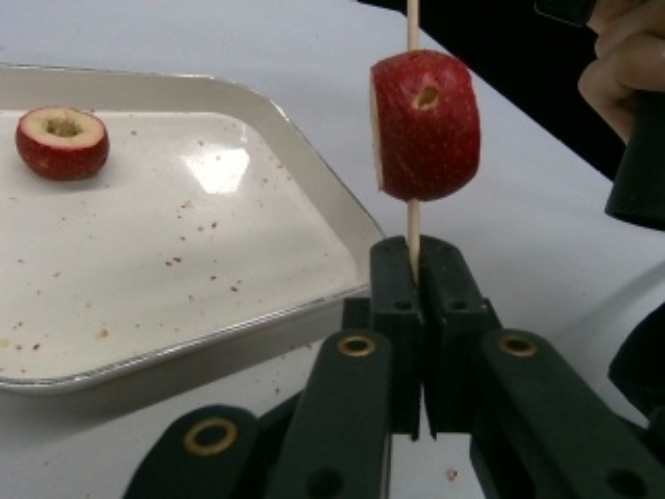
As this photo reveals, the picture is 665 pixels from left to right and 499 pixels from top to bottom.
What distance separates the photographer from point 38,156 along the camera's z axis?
16.7 cm

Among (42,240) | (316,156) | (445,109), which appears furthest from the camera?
(316,156)

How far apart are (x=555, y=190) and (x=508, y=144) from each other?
0.201 feet

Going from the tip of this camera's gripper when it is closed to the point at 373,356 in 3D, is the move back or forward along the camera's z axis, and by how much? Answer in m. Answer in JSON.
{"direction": "back", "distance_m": 0.046}

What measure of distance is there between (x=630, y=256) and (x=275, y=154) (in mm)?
258

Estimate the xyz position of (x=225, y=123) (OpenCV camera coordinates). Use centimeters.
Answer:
(-5.7, -6.8, 24.6)

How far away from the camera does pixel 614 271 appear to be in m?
0.28

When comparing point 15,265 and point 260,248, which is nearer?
point 15,265

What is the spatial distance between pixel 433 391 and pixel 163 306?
0.11m

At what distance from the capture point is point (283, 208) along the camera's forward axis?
21.3 cm

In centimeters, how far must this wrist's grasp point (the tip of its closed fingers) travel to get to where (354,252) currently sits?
9.3

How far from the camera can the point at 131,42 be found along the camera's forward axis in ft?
0.92

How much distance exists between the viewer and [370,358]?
2.60 inches

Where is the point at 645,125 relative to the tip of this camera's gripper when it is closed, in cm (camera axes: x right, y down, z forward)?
(7.0, -4.2, 0.7)

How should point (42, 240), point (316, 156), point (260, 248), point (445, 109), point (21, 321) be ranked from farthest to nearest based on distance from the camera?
point (316, 156) → point (260, 248) → point (42, 240) → point (21, 321) → point (445, 109)

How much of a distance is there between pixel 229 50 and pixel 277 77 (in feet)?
0.13

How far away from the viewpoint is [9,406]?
0.12 metres

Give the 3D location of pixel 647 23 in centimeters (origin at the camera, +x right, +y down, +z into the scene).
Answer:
(8.5, -6.1, 11.5)

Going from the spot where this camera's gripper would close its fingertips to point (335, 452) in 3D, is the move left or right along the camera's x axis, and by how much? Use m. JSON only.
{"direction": "left", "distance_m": 0.017}

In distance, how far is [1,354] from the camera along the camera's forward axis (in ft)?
0.42

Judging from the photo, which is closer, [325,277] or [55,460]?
[55,460]

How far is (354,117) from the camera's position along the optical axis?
31.3cm

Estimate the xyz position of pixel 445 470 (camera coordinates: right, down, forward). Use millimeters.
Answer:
(38, 74, 149)

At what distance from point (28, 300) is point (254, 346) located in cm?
7.0

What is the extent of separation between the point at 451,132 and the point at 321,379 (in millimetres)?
51

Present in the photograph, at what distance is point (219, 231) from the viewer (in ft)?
0.62

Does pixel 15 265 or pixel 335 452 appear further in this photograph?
pixel 15 265
